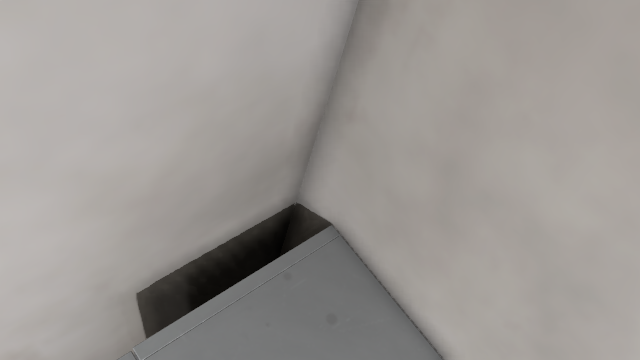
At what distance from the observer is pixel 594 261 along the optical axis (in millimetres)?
394

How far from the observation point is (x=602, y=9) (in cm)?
31.1

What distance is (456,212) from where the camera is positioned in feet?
1.616

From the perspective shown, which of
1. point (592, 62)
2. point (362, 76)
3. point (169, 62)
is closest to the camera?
point (592, 62)

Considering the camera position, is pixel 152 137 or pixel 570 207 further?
pixel 152 137

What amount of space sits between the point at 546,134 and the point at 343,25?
0.208 metres

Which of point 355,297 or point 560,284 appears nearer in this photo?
point 560,284

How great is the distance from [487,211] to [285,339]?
27.8cm

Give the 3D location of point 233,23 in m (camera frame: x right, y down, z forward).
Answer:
(-0.064, -0.115, 0.390)

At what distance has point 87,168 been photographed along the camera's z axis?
408 mm

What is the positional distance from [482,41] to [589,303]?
8.69 inches

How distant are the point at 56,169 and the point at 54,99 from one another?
71mm

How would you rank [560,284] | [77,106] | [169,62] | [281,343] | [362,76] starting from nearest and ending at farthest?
[77,106] < [169,62] < [560,284] < [362,76] < [281,343]

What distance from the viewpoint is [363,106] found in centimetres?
53.3

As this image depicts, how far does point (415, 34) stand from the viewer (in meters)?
0.435

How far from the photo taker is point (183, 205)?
0.551 metres

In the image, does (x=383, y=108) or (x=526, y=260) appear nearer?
(x=526, y=260)

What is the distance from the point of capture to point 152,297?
684mm

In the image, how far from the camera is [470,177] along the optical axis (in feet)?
1.502

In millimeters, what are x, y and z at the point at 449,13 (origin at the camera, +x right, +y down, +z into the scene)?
(98, -126, 399)

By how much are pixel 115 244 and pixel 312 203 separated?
10.85 inches

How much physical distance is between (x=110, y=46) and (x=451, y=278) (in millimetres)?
387

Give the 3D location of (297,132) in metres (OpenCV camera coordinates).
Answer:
(-0.025, -0.053, 0.592)
